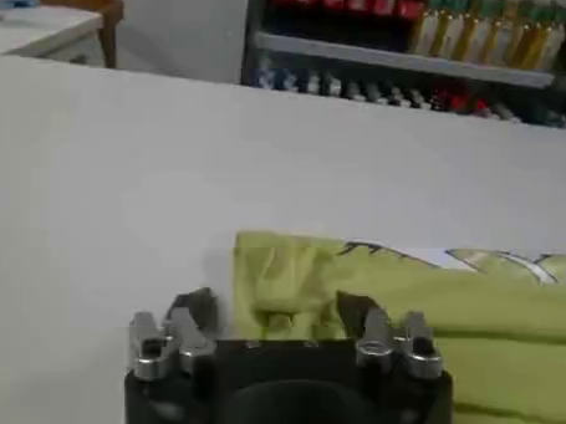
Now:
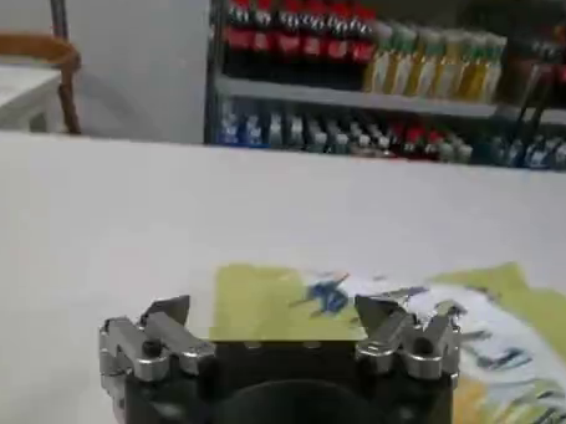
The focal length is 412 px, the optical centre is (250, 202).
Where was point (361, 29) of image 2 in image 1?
out of view
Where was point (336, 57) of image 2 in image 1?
[382, 14]
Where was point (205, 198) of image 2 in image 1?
[227, 128]
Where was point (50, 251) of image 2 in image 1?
[73, 159]
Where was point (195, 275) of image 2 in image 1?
[207, 190]
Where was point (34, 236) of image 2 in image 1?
[60, 146]
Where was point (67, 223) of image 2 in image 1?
[92, 138]
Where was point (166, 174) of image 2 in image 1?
[191, 106]
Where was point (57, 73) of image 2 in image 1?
[98, 16]
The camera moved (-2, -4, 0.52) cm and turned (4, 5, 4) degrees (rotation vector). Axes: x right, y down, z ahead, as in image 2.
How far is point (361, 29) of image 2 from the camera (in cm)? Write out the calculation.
Same point in image 1: out of view, so can't triangulate
Estimated depth ≈ 120.1 cm
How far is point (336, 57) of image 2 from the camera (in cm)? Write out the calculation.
Same point in image 1: (382, 14)
Lens distortion: small
Corrected for the turn = (382, 14) rotated by (-4, -5, -4) degrees = (329, 44)
Shift in y = 44 - 57 = -13 px
Pixels from centre = 44 - 202 = -158 px
Depth = (focal length · move down - pixels from centre · move ahead) / shift = (412 · (-4) - (-158) · 0.52) / (-13) = (-1648 - (-82.16)) / (-13) = -1565.84 / (-13) = 120.4 cm
